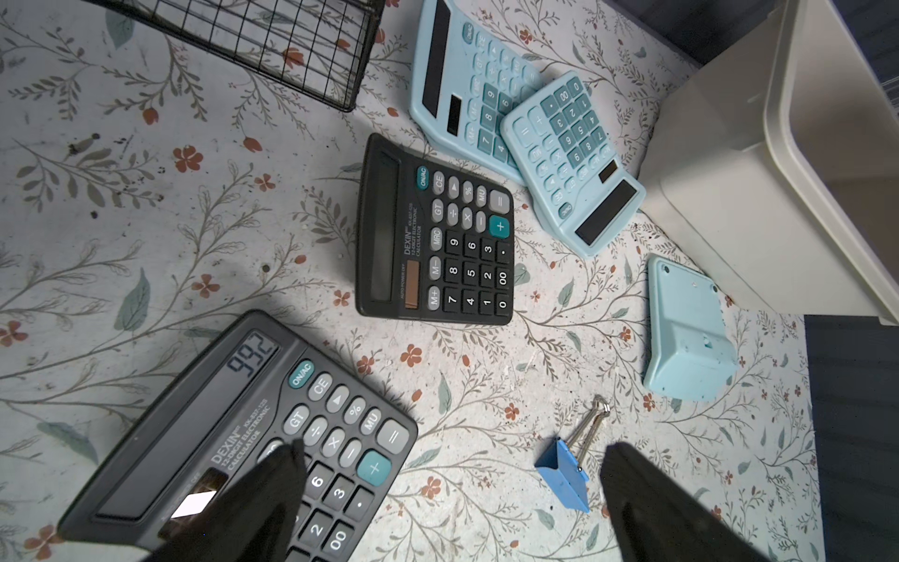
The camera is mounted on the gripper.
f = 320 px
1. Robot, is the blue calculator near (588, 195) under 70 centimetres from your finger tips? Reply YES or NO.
YES
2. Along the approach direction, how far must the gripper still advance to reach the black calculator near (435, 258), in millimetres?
~161 millimetres
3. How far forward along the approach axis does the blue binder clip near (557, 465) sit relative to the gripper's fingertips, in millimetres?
~112 millimetres
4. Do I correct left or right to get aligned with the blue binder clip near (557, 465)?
right
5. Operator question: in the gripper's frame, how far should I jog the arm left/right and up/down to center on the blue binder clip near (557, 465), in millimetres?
right by 93 millimetres, then down by 166 millimetres
